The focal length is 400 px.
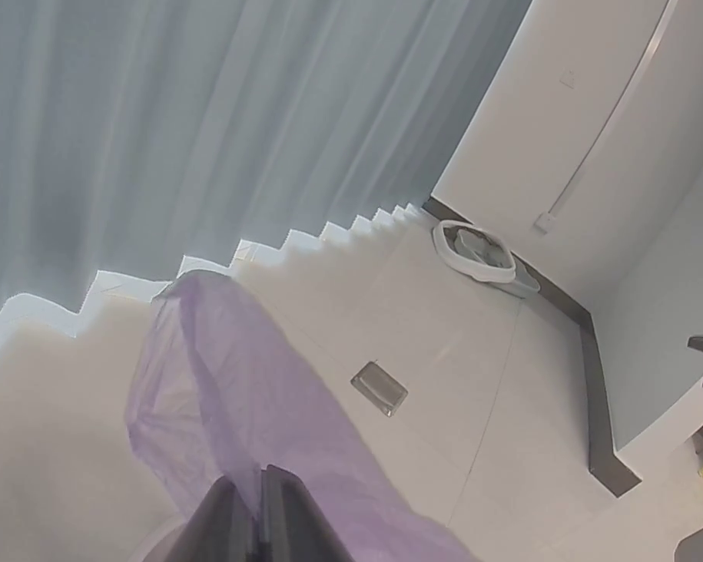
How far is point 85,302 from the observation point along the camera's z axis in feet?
2.17

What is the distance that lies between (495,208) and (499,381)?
3.987ft

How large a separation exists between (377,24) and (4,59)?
0.79 meters

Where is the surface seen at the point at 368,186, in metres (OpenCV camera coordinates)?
(0.064, -0.323, 1.374)

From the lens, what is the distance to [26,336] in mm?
530

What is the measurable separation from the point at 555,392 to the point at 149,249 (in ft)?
4.43

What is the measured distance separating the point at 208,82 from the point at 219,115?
0.06 meters

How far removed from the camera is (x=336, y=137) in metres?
1.05

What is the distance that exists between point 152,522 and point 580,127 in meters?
2.30

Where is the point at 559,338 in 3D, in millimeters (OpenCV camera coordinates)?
(954, 256, 1773)

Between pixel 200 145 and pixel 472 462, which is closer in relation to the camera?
pixel 200 145

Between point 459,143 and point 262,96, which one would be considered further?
point 459,143

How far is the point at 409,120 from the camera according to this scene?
4.209 ft

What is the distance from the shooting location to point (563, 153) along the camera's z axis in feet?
6.38

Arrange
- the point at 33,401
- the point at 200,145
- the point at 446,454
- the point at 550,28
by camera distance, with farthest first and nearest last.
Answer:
the point at 550,28, the point at 446,454, the point at 200,145, the point at 33,401

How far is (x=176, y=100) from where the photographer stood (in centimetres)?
56.3

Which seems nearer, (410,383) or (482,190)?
(410,383)

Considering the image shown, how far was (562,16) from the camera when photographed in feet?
5.68

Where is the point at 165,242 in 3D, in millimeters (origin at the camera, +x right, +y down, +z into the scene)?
(-363, -76, 722)

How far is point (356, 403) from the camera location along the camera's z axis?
0.84m

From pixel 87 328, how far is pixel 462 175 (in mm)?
2027

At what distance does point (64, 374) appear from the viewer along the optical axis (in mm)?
527

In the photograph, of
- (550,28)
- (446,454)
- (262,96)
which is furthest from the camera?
(550,28)
